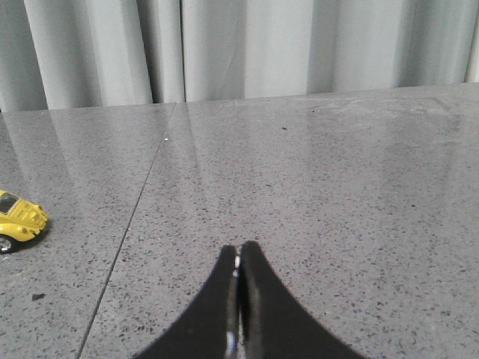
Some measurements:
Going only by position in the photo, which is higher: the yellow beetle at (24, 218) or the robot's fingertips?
the yellow beetle at (24, 218)
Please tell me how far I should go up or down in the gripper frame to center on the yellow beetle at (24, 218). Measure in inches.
2.4 inches down
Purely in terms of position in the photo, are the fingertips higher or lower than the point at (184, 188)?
lower
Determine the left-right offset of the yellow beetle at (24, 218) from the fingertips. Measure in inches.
6.5 inches to the left
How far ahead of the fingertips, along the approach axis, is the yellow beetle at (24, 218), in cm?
approximately 15.1 centimetres
